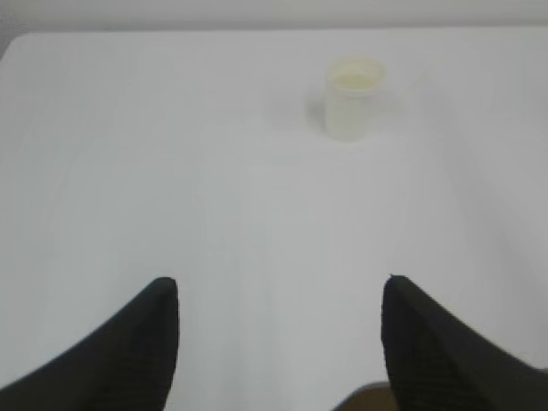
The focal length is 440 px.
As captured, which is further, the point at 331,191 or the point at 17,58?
the point at 17,58

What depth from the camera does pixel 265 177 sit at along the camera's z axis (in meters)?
0.498

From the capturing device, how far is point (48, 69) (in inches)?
24.20

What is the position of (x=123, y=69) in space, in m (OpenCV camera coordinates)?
(-0.214, -0.193, 0.622)

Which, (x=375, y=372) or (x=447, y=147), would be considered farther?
(x=447, y=147)

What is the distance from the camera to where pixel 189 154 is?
20.37 inches

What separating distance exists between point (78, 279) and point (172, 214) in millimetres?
107

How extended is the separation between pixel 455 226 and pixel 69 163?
16.98 inches

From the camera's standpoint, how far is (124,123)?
1.801 feet

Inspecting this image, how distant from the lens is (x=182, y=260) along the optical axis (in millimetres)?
424

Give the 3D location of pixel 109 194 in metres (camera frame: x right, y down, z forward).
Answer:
(-0.178, -0.012, 0.475)

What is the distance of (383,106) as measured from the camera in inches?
23.19

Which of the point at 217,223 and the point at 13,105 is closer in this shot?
the point at 217,223

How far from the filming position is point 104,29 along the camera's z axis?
0.722m

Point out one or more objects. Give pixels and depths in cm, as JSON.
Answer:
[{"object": "paper cup", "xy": [353, 96], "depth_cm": 49.3}]

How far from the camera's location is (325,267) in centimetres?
42.5

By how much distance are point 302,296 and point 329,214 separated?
102 millimetres

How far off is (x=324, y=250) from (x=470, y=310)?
0.141 m
